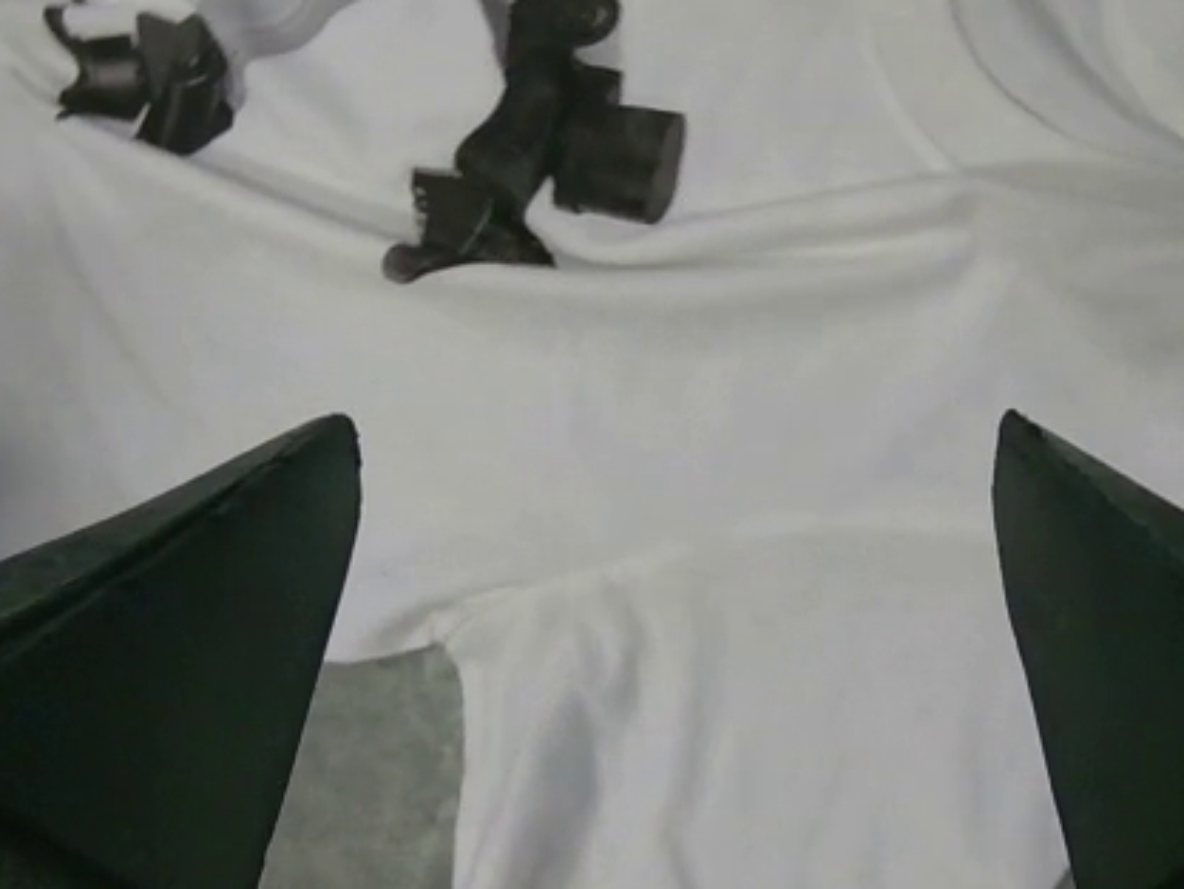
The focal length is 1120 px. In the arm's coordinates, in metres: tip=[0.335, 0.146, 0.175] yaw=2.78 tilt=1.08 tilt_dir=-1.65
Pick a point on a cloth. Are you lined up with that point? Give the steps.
Cloth: at (1000, 171)
Going straight down, the gripper lands at: (985, 457)
Gap right in the picture: about 0.007 m
Gap up in the picture: about 0.075 m
Picture right, in the arm's axes = (cos(yaw), sin(yaw)) = (cos(2.78), sin(2.78)) = (-0.935, 0.354)
Picture up, in the arm's axes = (-sin(yaw), cos(yaw)) = (-0.354, -0.935)
Move = gap right * picture right + gap up * picture up = 0.007 * (-0.935, 0.354) + 0.075 * (-0.354, -0.935) = (-0.033, -0.068) m
Goal = tip + move = (0.335, 0.146) + (-0.033, -0.068) = (0.302, 0.078) m
Distance to move = sqrt((-0.033)^2 + (-0.068)^2) = 0.076 m
Lined up (within 0.02 m)? 0.076 >= 0.02, so no
